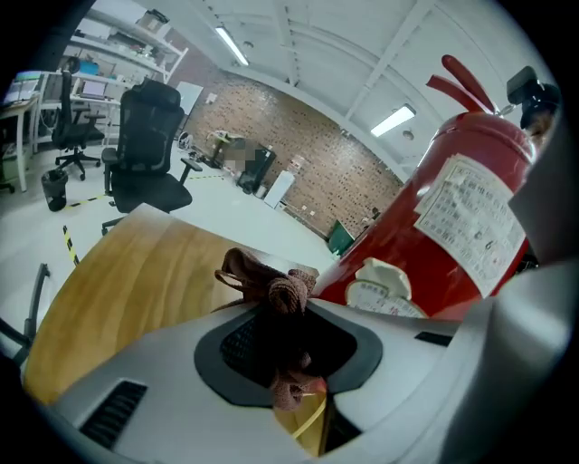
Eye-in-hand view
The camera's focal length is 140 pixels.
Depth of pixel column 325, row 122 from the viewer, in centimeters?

258.4

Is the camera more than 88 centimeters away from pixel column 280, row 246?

Yes.

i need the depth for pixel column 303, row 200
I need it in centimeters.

324.0

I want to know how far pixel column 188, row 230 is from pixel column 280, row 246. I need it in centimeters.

176.8

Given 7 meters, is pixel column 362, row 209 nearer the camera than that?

Yes.

